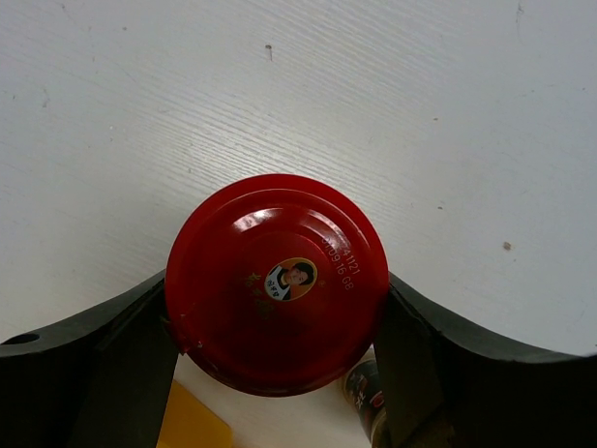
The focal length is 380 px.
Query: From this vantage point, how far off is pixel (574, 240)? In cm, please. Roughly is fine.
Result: 27 centimetres
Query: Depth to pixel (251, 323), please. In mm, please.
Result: 109 millimetres
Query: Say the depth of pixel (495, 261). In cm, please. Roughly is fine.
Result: 26 centimetres
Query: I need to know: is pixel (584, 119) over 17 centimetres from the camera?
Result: yes
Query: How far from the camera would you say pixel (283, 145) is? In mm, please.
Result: 243 millimetres
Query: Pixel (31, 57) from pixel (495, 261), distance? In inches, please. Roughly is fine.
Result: 13 inches
